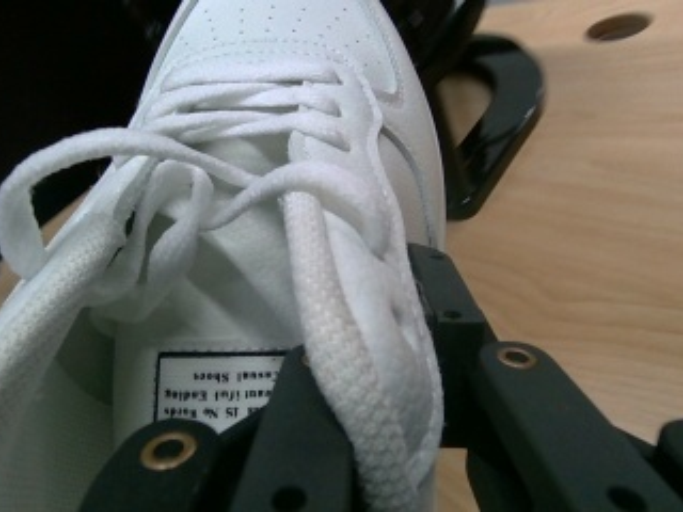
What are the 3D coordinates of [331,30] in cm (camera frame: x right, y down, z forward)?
(-0.3, -8.3, 17.0)

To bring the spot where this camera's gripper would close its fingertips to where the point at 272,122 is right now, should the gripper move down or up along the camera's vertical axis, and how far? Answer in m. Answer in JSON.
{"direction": "up", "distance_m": 0.039}

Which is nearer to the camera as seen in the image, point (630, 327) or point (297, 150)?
point (297, 150)

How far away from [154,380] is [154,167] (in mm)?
48

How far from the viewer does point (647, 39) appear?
35.6 centimetres

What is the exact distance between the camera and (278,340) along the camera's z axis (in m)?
0.107

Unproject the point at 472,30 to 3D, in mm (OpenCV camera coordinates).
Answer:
(69, -119, 242)

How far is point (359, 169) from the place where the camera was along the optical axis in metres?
0.102

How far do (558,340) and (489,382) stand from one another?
171 millimetres

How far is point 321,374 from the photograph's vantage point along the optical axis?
66 mm

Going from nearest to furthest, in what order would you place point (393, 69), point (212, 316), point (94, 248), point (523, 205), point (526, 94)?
point (94, 248) → point (212, 316) → point (393, 69) → point (523, 205) → point (526, 94)

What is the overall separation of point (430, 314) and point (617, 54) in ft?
1.246

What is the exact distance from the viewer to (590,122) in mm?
316

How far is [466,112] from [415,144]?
255mm

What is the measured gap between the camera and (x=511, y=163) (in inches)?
12.56

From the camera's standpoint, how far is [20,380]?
71 mm

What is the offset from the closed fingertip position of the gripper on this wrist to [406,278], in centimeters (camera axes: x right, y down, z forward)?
(0.1, -0.2, -2.6)

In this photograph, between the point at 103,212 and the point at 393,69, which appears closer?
the point at 103,212

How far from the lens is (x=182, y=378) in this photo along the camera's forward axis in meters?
0.105

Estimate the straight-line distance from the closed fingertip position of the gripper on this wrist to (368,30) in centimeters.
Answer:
10.9

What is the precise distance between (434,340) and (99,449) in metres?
0.076

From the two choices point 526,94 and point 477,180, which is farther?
point 526,94

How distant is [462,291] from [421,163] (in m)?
0.077

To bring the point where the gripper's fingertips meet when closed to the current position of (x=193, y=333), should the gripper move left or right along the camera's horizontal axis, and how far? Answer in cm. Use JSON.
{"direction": "left", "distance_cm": 4.6}

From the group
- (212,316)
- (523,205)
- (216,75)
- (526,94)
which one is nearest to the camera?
(212,316)

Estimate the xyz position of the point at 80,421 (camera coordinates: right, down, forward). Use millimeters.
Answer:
(-53, 34, 95)

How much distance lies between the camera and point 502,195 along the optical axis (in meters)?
0.301
